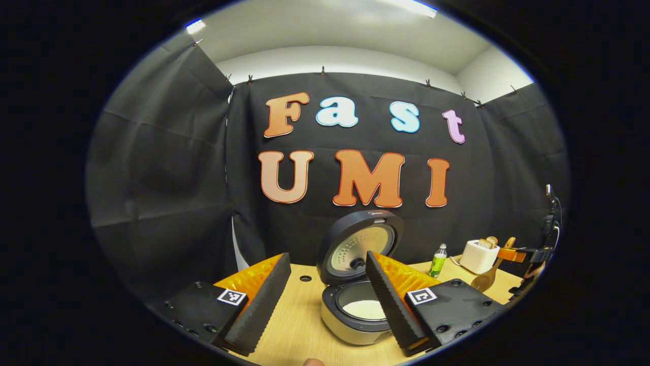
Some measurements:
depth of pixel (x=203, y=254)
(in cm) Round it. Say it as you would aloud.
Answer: fifty-eight centimetres
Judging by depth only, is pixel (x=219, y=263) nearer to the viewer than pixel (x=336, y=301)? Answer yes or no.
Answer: no
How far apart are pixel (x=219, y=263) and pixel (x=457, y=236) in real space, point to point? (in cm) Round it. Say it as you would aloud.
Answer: one hundred forty-seven centimetres
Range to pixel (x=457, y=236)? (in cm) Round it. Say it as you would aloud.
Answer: seventy-three centimetres
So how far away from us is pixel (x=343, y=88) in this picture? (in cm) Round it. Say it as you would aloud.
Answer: eighty-two centimetres
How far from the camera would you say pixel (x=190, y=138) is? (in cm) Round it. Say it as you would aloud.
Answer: fifty-six centimetres
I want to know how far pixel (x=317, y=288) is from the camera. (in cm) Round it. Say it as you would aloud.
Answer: fifty-six centimetres
